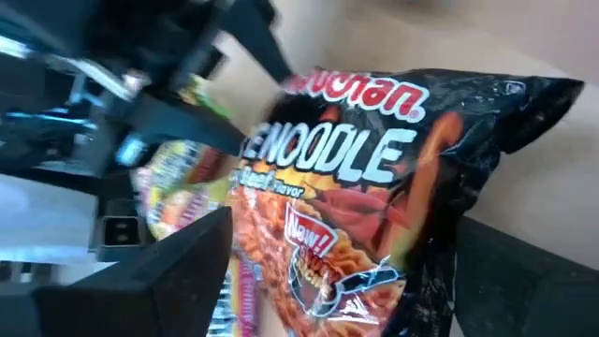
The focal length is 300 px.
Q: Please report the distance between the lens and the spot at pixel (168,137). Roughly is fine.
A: 19 centimeters
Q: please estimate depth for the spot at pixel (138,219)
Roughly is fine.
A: 36 centimeters
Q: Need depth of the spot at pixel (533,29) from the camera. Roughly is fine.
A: 11 centimeters
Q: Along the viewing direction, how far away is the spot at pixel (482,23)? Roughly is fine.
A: 12 centimeters
